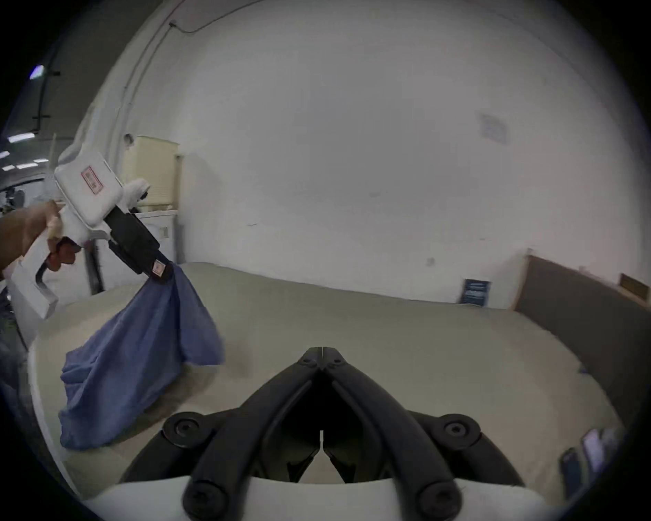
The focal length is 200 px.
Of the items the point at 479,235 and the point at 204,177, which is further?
the point at 204,177

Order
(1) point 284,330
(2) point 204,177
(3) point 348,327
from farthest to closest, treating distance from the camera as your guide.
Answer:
(2) point 204,177
(3) point 348,327
(1) point 284,330

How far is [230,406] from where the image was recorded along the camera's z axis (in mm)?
267

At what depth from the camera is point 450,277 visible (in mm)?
873

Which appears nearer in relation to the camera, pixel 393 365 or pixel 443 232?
pixel 393 365

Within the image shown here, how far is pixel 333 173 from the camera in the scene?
89.6 cm

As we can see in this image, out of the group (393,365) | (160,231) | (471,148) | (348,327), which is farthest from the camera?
(160,231)

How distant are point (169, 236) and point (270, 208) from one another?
2.463ft

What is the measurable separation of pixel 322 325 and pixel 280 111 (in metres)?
1.099

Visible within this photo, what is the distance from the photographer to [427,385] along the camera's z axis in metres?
0.350

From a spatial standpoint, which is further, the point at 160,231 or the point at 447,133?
the point at 160,231

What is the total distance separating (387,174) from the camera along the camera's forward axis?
844mm

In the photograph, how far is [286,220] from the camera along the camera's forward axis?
99.6 cm

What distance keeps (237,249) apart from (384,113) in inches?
43.51

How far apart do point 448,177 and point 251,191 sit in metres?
1.039

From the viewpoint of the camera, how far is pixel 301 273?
1035mm

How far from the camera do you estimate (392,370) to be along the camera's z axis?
1.347 ft

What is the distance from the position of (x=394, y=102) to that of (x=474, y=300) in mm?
1128

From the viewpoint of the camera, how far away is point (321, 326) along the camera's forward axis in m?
0.595

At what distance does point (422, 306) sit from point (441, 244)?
32.1 centimetres

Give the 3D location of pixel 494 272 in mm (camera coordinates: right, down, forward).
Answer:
(921, 61, 804)

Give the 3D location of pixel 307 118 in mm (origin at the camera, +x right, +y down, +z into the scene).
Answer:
(-94, -746, 856)

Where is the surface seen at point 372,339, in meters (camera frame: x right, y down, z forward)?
(0.138, 0.235, 0.541)
